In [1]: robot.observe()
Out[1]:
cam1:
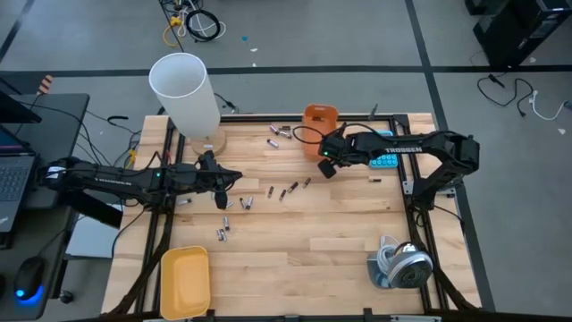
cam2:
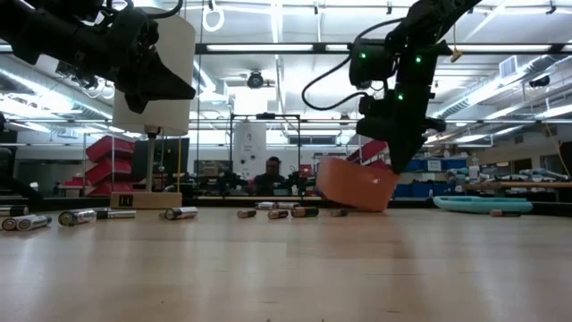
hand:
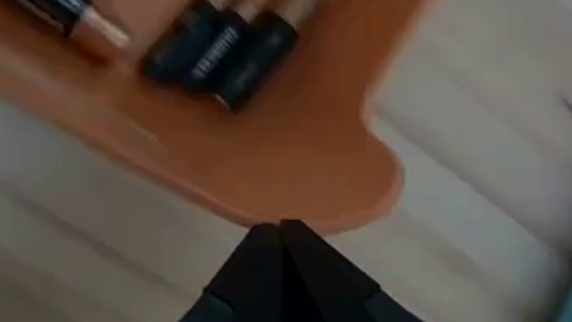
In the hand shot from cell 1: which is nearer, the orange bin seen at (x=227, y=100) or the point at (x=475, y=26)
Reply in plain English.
Comparing the orange bin seen at (x=227, y=100) and the point at (x=475, y=26), the smaller distance from the camera belongs to the orange bin seen at (x=227, y=100).
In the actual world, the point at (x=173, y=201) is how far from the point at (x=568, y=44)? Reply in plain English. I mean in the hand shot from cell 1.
As the crow flies, the point at (x=173, y=201) to the point at (x=568, y=44) is 16.6 cm.
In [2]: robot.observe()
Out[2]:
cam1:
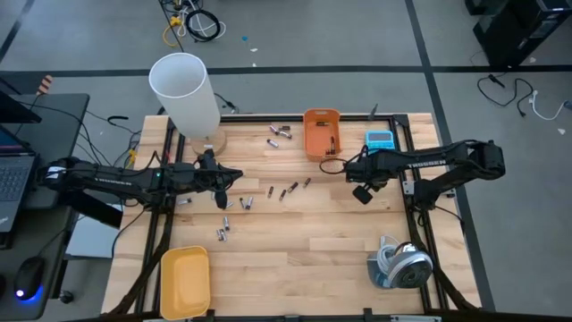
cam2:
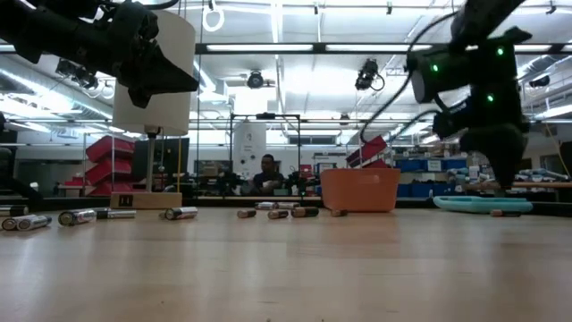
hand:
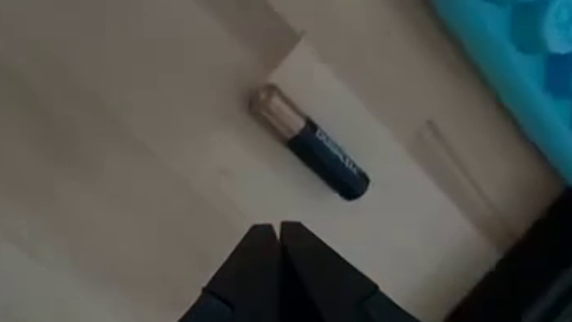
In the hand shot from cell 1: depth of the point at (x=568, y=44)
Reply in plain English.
The point at (x=568, y=44) lies at roughly 22.3 cm from the camera.
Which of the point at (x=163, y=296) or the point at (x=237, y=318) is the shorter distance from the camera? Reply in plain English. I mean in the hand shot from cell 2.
Between the point at (x=163, y=296) and the point at (x=237, y=318), the one that comes first in depth is the point at (x=237, y=318).
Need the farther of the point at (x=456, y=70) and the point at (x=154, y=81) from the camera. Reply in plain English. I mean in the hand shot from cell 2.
Between the point at (x=456, y=70) and the point at (x=154, y=81), the more distant from the lens is the point at (x=456, y=70).
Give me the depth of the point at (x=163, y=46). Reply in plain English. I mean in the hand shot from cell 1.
Seen from the camera, the point at (x=163, y=46) lies at a depth of 16.8 cm.
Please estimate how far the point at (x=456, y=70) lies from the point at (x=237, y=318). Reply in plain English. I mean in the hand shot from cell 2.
The distance of the point at (x=456, y=70) from the point at (x=237, y=318) is about 12.0 cm.
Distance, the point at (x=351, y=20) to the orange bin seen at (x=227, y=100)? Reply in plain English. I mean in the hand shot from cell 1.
A straight line from the point at (x=351, y=20) to the orange bin seen at (x=227, y=100) would be 4.8 cm long.
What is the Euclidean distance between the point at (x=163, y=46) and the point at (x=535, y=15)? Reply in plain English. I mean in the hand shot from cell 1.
Between the point at (x=163, y=46) and the point at (x=535, y=15), the distance is 14.7 cm.
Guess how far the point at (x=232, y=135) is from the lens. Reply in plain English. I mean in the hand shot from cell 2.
The camera's distance to the point at (x=232, y=135) comes out to 14.2 cm.
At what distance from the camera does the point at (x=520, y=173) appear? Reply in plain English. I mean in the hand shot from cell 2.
The distance from the camera to the point at (x=520, y=173) is 18.6 cm.
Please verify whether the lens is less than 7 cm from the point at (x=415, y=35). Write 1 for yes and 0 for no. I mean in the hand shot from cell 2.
0
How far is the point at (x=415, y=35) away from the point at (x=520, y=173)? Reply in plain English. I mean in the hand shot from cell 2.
The vector from the point at (x=415, y=35) to the point at (x=520, y=173) has a length of 6.5 cm.
